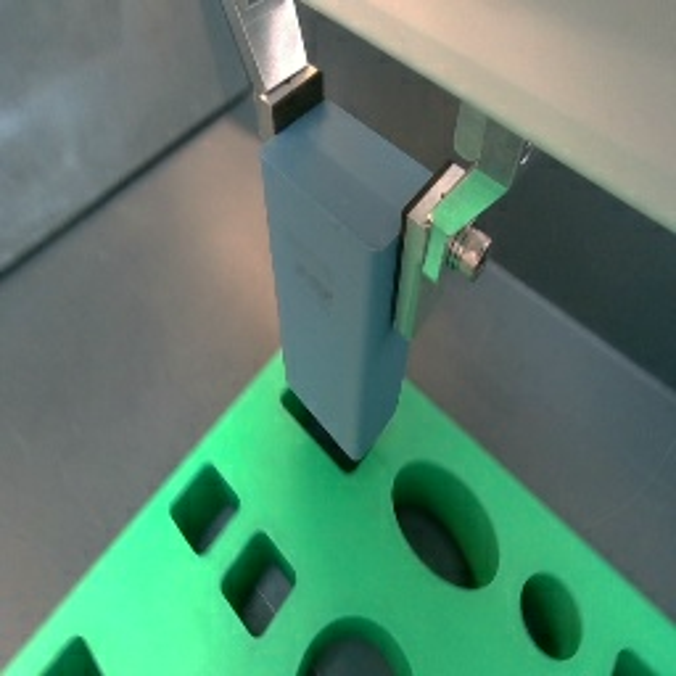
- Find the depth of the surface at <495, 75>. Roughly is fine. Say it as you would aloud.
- seven centimetres
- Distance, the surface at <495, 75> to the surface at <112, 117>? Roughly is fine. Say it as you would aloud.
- forty-one centimetres
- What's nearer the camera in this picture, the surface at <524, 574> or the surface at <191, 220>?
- the surface at <524, 574>
